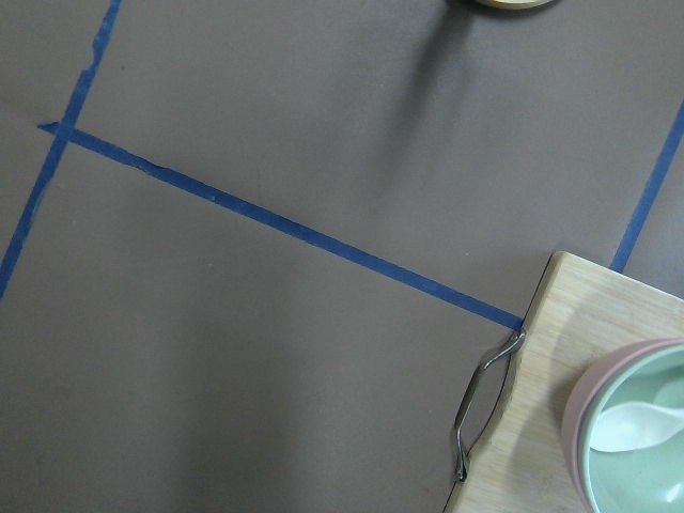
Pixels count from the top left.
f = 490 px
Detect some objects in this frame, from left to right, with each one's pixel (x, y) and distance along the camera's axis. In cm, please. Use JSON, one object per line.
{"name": "blue tape", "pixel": [62, 134], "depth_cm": 34.6}
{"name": "blue tape", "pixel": [313, 237], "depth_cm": 35.2}
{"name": "wooden tray", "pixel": [580, 311], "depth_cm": 34.3}
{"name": "pink bowl", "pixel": [588, 388], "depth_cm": 29.7}
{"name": "white spoon", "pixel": [628, 425], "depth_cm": 31.4}
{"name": "light green bowl", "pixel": [651, 479], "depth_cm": 32.6}
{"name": "blue tape", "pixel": [664, 161], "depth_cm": 35.7}

